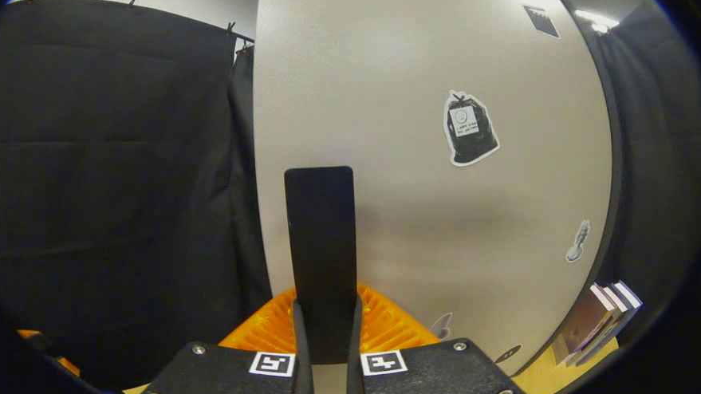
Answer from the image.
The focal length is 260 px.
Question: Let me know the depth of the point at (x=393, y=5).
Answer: 14.2 centimetres

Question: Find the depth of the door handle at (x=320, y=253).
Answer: 12.1 centimetres

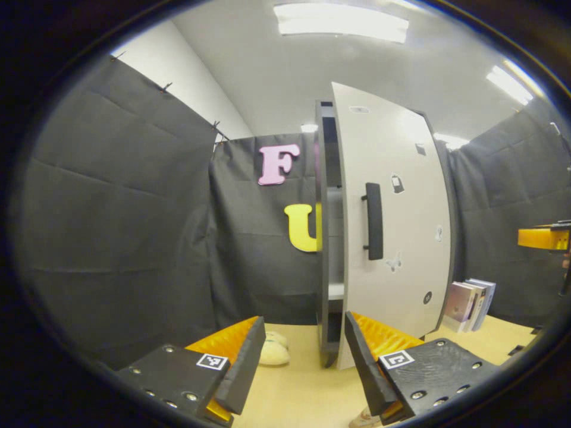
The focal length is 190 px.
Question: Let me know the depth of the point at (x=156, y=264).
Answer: 72.3 centimetres

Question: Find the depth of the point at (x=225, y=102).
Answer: 222.6 centimetres

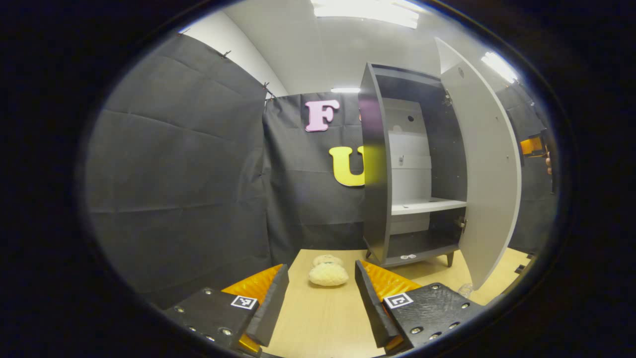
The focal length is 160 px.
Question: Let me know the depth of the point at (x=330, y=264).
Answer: 54.0 centimetres

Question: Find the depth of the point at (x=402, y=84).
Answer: 53.2 centimetres

